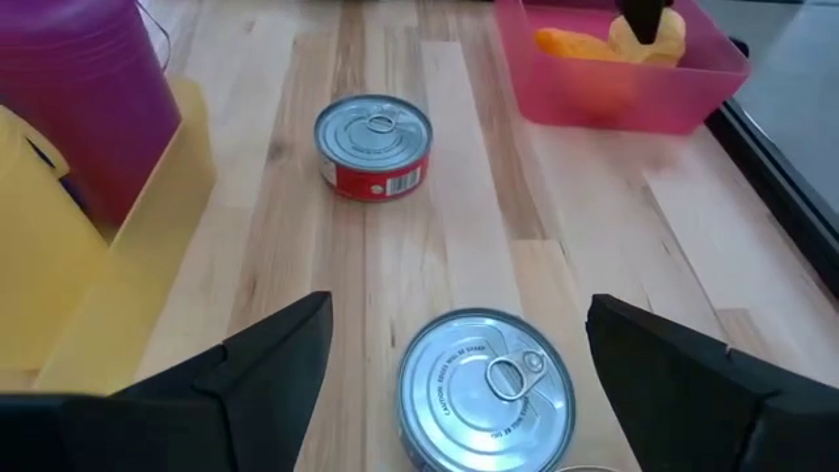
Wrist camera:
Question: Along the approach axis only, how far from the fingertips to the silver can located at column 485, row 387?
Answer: About 6.8 cm along the axis.

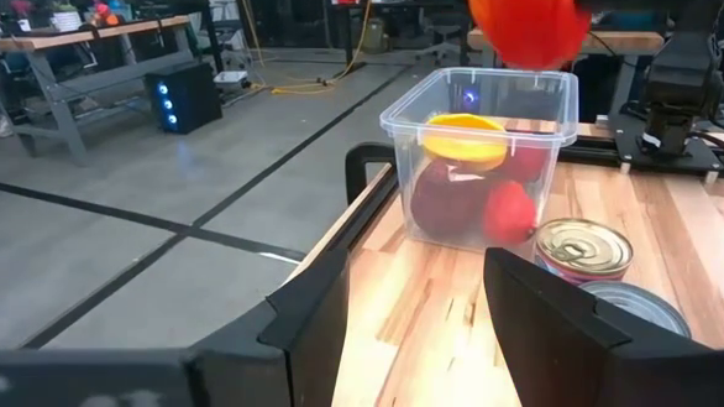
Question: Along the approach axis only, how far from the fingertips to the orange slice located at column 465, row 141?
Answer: About 26.5 cm along the axis.

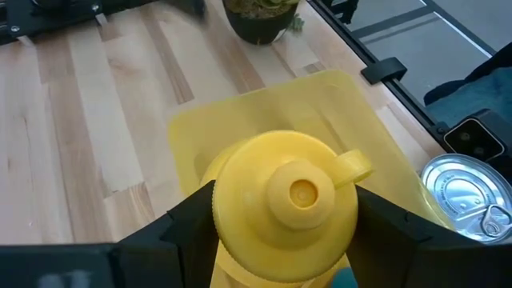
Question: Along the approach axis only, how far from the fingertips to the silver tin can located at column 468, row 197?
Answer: About 11.1 cm along the axis.

